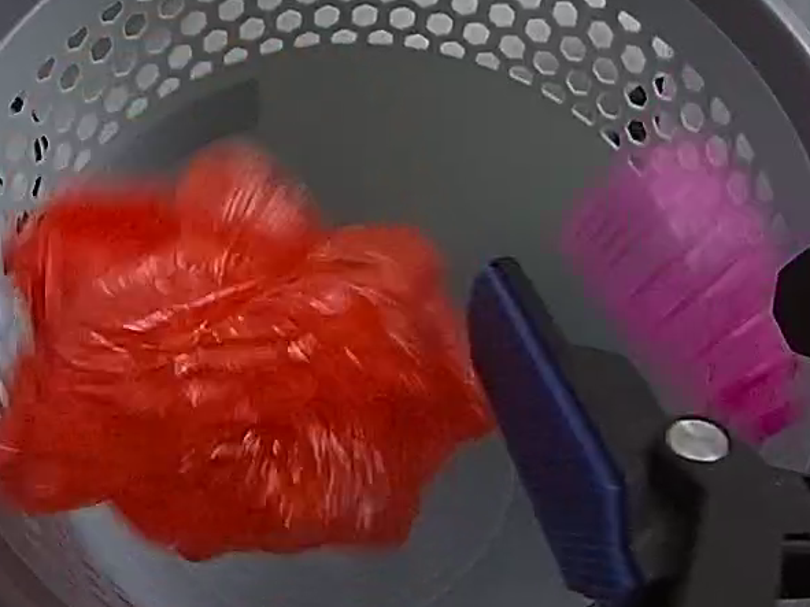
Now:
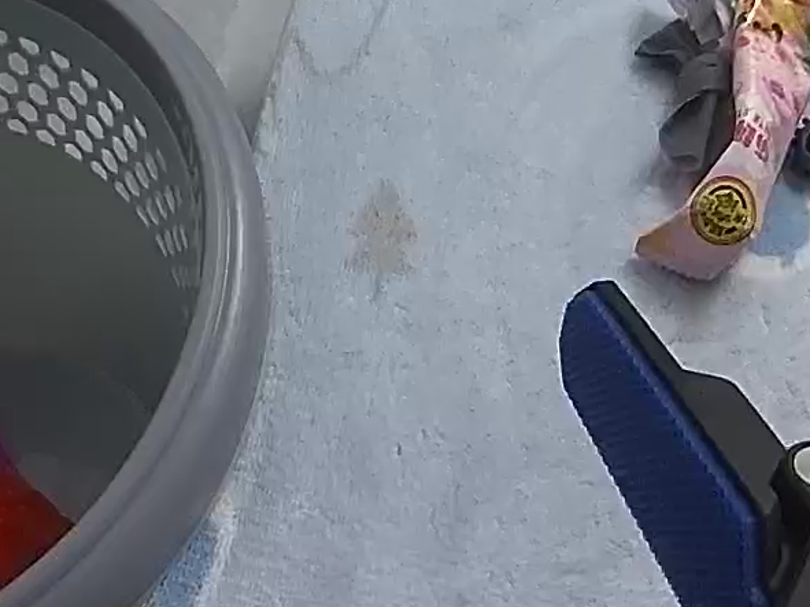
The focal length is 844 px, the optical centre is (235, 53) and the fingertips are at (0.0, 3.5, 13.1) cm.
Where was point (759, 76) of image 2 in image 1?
out of view
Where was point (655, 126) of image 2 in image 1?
out of view
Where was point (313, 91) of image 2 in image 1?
out of view
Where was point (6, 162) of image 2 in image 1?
[485, 109]
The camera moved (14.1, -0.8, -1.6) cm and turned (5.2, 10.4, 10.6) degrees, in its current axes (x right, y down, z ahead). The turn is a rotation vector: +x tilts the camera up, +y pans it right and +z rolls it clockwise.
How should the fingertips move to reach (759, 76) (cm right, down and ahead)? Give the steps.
In image 1: out of view, so can't triangulate
Depth: about 21.7 cm
Right of the camera: about 15.7 cm
Down from the camera: about 0.7 cm
Offset = (right, down, depth) - fingertips = (15.7, 0.7, 21.7) - (0.0, 3.5, 13.1) = (15.7, -2.8, 8.6) cm
Is that point where the fingertips would close? no
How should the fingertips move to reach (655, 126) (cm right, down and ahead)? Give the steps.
In image 1: out of view, so can't triangulate
Depth: about 24.9 cm
Right of the camera: about 13.7 cm
Down from the camera: about 2.4 cm
Offset = (right, down, depth) - fingertips = (13.7, 2.4, 24.9) - (0.0, 3.5, 13.1) = (13.7, -1.1, 11.8) cm
Is that point where the fingertips would close? no
